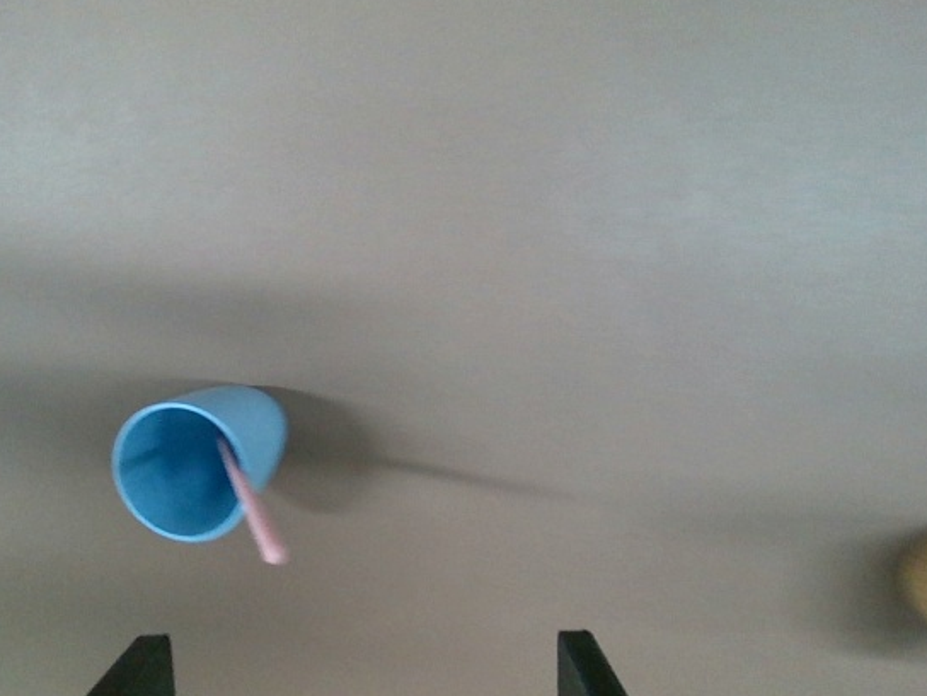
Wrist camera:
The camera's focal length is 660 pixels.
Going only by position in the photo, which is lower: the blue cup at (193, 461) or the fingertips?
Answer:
the fingertips
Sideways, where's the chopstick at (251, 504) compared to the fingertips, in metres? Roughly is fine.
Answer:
0.07 metres left
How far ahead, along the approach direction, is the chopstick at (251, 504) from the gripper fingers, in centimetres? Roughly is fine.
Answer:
roughly 18 centimetres
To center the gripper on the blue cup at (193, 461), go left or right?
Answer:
left
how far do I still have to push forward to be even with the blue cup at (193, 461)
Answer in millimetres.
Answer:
roughly 272 millimetres
